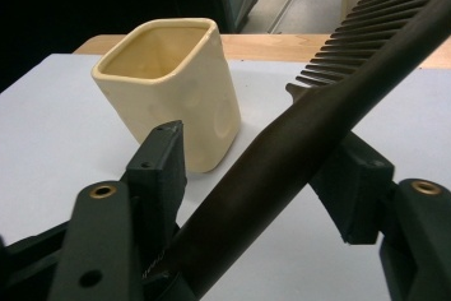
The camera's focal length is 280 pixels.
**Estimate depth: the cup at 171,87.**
~18.1 centimetres

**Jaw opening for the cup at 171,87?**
~9.7 centimetres

